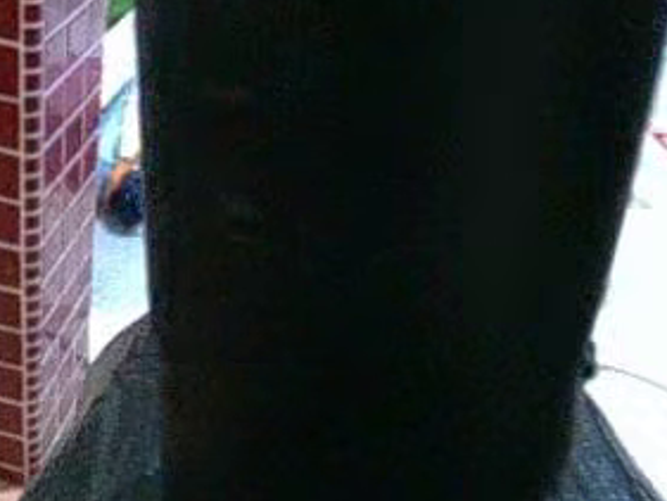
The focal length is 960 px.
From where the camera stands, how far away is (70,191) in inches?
35.04

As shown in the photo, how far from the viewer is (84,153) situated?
0.903 metres

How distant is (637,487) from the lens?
0.068m

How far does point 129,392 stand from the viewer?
7.1 centimetres

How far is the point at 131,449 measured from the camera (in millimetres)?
66

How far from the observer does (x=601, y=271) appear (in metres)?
0.059
